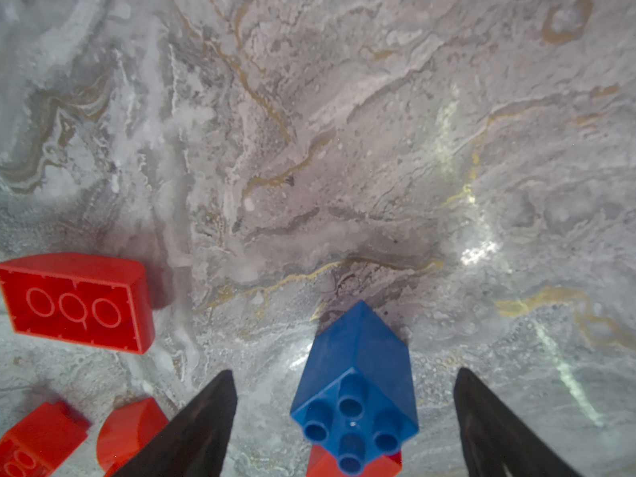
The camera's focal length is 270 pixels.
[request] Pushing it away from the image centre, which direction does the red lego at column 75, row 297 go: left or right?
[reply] left
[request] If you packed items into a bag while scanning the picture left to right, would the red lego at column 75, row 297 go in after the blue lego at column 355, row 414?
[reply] no
